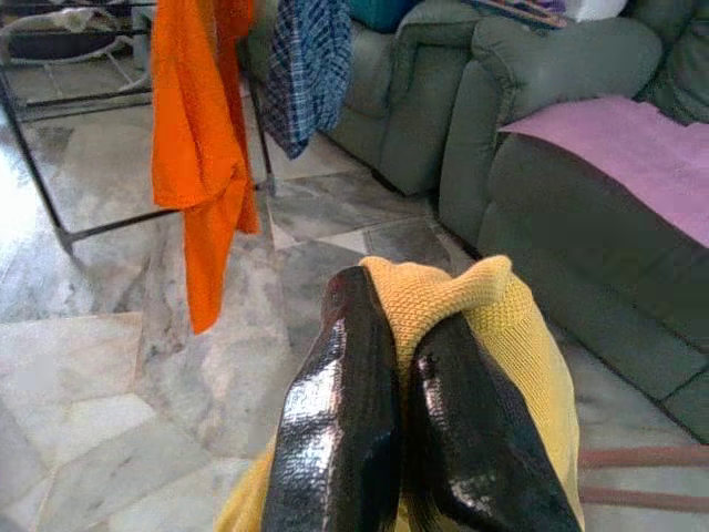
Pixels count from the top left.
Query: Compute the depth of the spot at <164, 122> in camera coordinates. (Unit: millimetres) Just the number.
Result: 549
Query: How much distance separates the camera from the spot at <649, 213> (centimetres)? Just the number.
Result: 76.8
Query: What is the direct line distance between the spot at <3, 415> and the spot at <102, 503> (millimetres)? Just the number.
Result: 258
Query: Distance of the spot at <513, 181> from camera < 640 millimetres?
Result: No
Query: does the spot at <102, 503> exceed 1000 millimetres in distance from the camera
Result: No
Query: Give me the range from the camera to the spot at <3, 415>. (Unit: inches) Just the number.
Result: 30.8
